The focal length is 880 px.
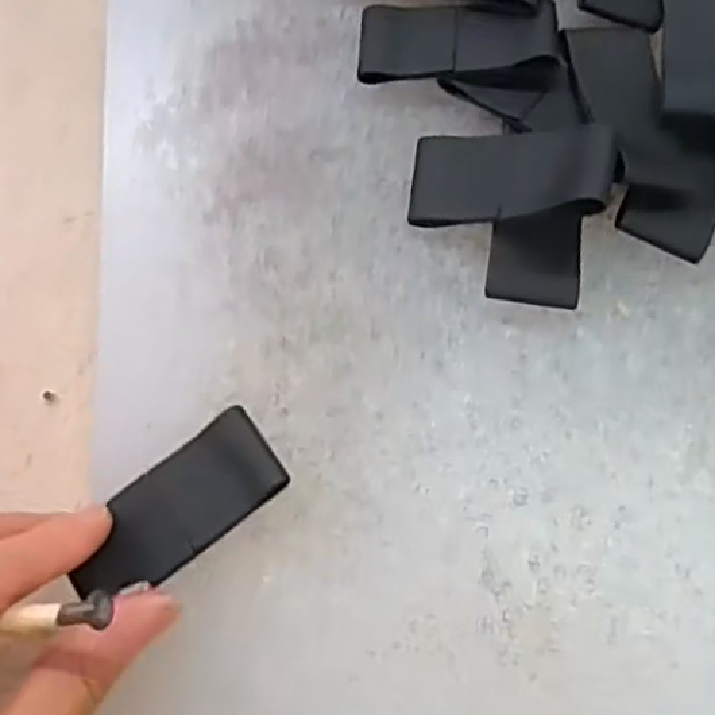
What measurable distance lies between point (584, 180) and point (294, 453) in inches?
4.30

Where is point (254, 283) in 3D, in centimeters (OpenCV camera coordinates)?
(-3.0, -2.2, 25.9)

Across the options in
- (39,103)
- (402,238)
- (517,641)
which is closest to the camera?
(517,641)

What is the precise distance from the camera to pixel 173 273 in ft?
0.852

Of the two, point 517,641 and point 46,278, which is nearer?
point 517,641

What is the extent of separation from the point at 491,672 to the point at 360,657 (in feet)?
0.113

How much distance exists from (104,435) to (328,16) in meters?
0.147

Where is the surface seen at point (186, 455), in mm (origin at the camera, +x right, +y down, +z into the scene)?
(-46, 27, 243)

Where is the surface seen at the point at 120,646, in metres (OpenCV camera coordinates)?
(-0.058, 0.071, 0.221)

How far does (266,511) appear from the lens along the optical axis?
0.242 meters

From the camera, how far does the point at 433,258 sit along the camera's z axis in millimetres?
258

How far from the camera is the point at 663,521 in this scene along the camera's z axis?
0.785 feet

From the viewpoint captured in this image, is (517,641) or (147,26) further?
(147,26)

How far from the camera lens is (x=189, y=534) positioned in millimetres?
237

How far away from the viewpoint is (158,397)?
25.0 cm

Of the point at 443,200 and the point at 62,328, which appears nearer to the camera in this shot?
the point at 443,200

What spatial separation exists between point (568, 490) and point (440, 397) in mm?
44

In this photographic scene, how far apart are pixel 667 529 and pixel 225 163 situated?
167mm

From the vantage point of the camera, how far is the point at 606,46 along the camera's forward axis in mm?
262

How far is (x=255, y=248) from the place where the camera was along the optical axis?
10.30 inches

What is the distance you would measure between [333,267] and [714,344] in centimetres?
11.3

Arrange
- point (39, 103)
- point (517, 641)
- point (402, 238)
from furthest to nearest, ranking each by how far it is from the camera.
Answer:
point (39, 103), point (402, 238), point (517, 641)

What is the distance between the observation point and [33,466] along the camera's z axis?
0.268 meters
